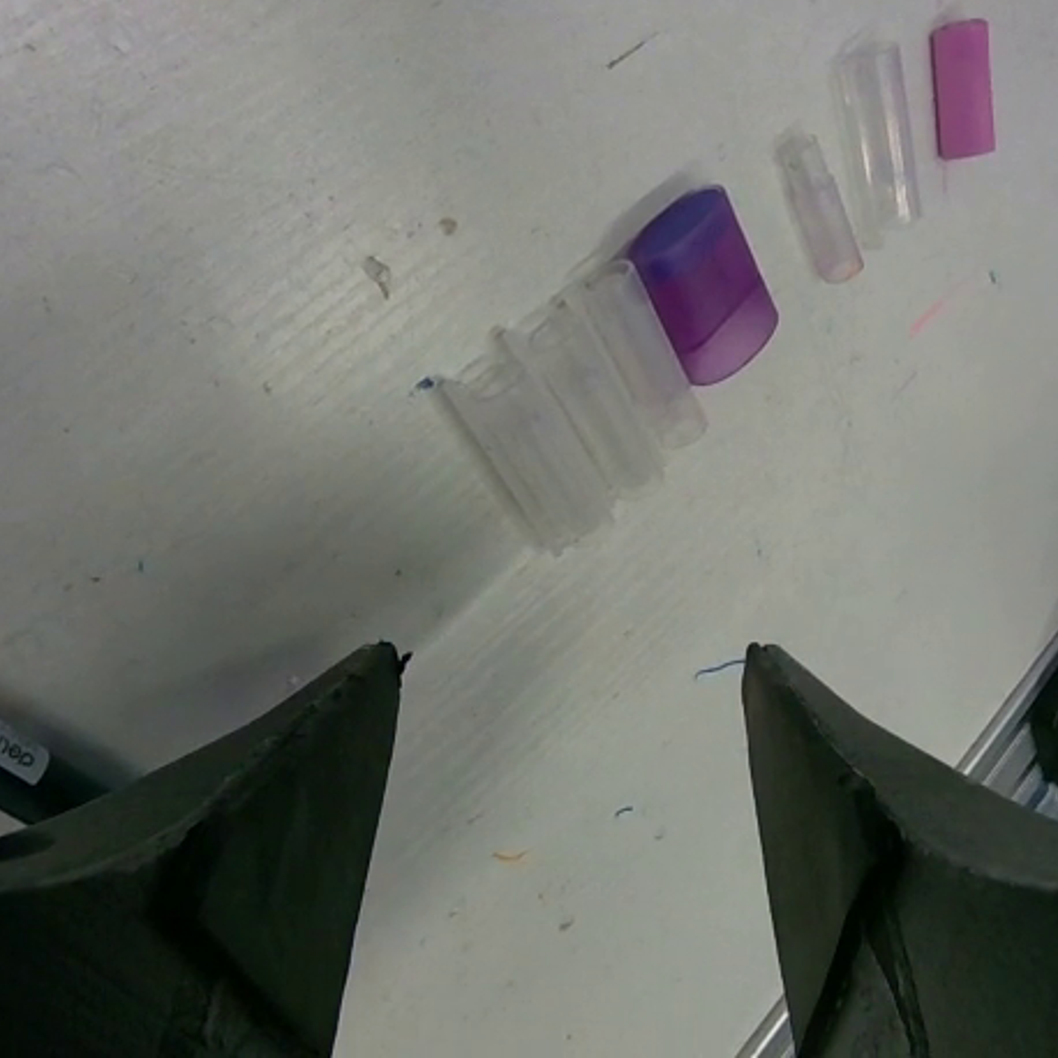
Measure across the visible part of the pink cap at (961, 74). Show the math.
Physical size ≈ 3.0 cm
Edge pixels: (958, 25), (967, 156)
Apparent size = √((967 − 958)² + (156 − 25)²) = 131 px
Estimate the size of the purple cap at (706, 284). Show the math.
Physical size ≈ 3.5 cm
Edge pixels: (668, 205), (745, 363)
Apparent size = √((745 − 668)² + (363 − 205)²) = 176 px
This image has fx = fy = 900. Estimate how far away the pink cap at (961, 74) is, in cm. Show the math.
Distance = focal length × physical size / apparent size = 900 × 3.0 / 131 = 20.6 cm
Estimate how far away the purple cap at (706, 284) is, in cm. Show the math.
Distance = focal length × physical size / apparent size = 900 × 3.5 / 176 = 17.9 cm
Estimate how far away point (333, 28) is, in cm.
13.3
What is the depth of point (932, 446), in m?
0.265
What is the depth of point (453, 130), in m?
0.149
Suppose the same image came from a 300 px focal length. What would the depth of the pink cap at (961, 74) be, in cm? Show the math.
Distance = focal length × physical size / apparent size = 300 × 3.0 / 131 = 6.9 cm
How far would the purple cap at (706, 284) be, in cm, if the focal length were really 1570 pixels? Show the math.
Distance = focal length × physical size / apparent size = 1570 × 3.5 / 176 = 31.2 cm
